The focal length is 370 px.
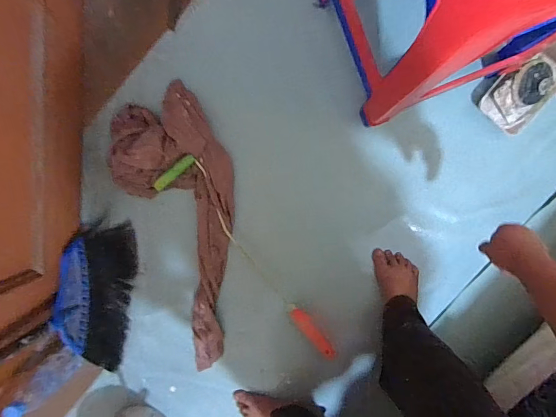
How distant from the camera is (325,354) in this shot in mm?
946

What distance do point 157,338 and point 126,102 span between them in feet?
1.973

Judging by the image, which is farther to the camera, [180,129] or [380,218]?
[380,218]

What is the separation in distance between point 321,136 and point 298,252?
302mm

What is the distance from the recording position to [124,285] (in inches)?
37.92

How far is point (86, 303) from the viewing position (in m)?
0.877

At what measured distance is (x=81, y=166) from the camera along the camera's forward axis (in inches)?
35.09

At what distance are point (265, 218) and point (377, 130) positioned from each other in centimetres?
34.5

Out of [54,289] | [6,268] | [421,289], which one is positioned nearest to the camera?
[6,268]

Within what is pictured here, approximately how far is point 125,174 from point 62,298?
309 millimetres

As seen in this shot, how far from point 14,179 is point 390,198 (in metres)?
0.809

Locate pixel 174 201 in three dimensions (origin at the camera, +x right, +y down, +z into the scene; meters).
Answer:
(-0.253, -0.016, 0.908)

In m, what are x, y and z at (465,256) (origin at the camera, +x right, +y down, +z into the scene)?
(0.456, 0.117, 0.924)

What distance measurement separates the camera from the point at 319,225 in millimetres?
969

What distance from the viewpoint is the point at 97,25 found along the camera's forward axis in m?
0.869

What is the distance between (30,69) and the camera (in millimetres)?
708

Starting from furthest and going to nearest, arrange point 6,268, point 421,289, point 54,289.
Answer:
point 421,289 > point 54,289 > point 6,268

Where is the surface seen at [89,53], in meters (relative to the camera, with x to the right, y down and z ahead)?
(-0.441, -0.362, 0.860)

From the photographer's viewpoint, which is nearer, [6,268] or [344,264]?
[6,268]

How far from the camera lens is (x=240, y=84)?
90.3 centimetres

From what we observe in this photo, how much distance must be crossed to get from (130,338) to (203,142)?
538 millimetres

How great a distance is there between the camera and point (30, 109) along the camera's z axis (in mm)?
710

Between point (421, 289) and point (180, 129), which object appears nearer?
point (180, 129)
